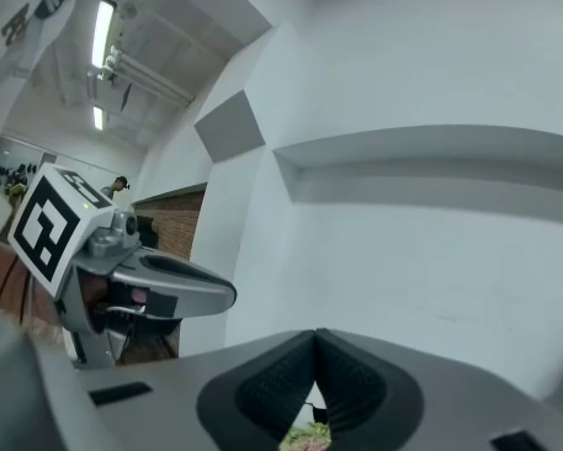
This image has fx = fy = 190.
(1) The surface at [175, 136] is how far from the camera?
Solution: About 85.4 in
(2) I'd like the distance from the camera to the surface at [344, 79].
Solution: About 20.5 in
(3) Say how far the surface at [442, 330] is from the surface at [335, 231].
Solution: About 17.2 in
